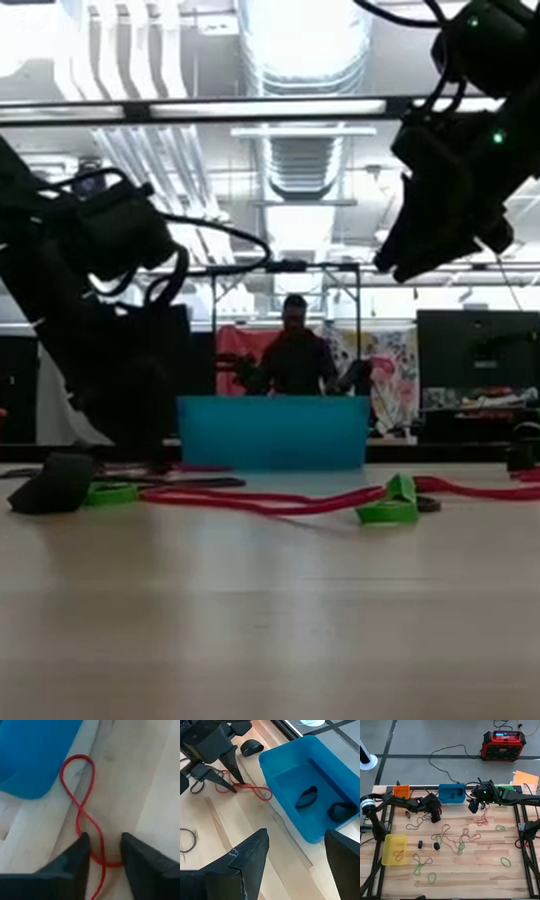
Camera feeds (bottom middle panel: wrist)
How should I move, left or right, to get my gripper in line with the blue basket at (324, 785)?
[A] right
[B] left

[A] right

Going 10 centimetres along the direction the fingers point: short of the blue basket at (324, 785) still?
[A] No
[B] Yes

[B] Yes

